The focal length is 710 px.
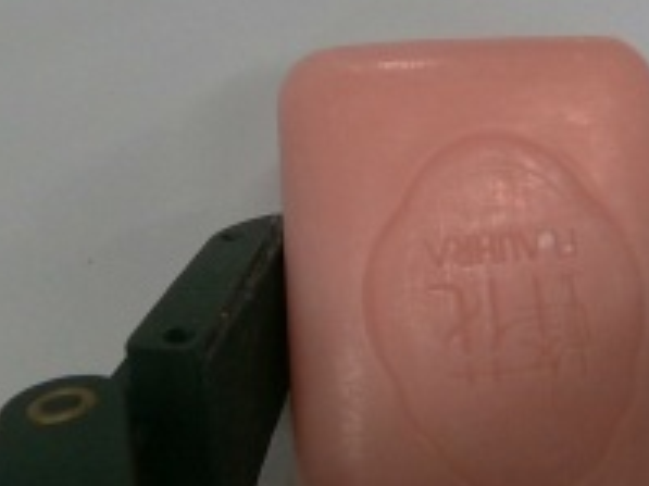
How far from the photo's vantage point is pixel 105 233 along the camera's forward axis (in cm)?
11.9

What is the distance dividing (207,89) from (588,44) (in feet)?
0.217

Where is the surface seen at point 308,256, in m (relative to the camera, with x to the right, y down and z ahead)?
(-0.002, 0.001, 0.080)

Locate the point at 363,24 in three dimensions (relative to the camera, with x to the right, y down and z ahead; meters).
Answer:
(0.007, -0.039, 0.126)

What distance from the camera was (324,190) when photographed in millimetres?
80

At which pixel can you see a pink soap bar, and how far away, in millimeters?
[507,324], 74 millimeters

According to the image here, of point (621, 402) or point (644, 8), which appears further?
point (644, 8)

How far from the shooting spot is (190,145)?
0.399ft

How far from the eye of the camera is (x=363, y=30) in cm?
12.5

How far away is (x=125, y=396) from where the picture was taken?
0.230ft

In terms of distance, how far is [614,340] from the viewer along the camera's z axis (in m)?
0.073

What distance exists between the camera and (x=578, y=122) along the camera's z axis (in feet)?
0.261

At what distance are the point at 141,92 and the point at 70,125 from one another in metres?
0.013

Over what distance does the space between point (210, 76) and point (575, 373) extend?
82 mm

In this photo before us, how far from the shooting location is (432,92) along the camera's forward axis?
8.2 cm

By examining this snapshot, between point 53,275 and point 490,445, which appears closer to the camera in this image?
point 490,445

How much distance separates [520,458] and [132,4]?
102 mm
